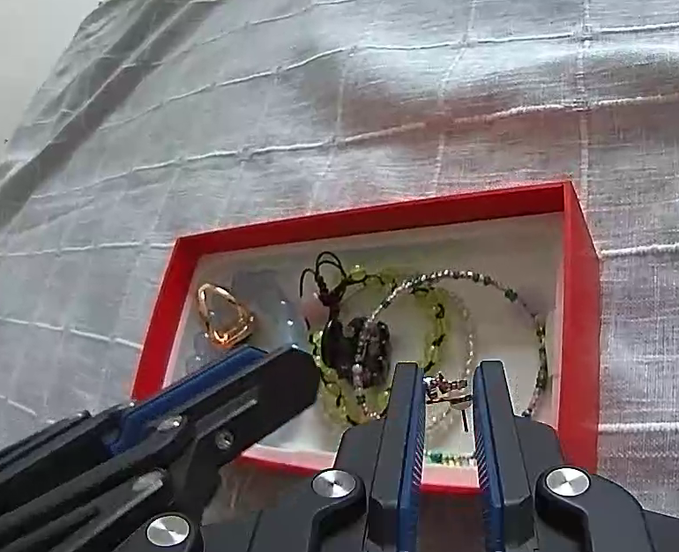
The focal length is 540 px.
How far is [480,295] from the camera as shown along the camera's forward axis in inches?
6.75

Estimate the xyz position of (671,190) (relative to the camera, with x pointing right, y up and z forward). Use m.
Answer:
(0.131, 0.034, 0.185)

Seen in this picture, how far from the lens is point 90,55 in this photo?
66.5 centimetres

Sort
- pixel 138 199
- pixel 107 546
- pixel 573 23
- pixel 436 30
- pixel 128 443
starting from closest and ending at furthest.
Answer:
pixel 107 546, pixel 128 443, pixel 573 23, pixel 436 30, pixel 138 199

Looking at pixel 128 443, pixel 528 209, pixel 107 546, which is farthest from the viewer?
pixel 528 209

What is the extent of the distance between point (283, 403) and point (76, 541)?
0.075 metres

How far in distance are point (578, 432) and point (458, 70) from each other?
0.655 ft

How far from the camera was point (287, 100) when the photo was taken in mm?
352

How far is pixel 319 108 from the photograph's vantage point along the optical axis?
1.074ft

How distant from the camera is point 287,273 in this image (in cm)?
22.1

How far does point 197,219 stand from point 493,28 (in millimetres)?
218

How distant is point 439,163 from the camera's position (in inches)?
10.06

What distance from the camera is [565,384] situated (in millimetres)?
131

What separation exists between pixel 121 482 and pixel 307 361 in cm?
6.5

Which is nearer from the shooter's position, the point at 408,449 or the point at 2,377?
the point at 408,449

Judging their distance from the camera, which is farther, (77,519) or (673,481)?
(673,481)

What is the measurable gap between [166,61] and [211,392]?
459 mm

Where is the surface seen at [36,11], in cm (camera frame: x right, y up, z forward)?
(-88.7, 69.5, 121.8)

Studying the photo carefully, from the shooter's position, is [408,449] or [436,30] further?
[436,30]

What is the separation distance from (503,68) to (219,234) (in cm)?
15.7

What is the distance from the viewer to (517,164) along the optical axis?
0.230m

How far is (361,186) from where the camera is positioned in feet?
0.906

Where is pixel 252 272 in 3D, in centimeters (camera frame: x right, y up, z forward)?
(-3.7, 0.1, 23.2)
